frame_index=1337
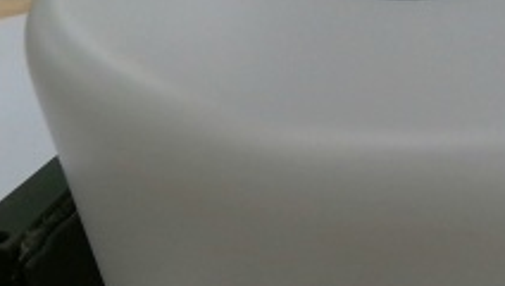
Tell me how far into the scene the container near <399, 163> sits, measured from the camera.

Somewhere near 3.8 cm.

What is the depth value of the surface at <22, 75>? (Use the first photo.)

It's 31.6 cm away.

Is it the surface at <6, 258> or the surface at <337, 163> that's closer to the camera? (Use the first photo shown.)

Closer: the surface at <337, 163>

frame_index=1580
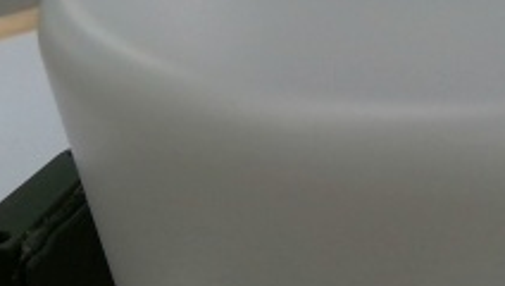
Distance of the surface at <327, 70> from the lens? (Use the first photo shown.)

The surface at <327, 70> sits about 4.5 cm away.

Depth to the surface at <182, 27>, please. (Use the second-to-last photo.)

I'd estimate 5.1 cm.

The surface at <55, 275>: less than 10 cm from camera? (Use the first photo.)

yes

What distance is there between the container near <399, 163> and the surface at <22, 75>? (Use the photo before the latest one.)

~31.5 cm

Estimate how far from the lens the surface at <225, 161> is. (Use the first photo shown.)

4.1 cm.

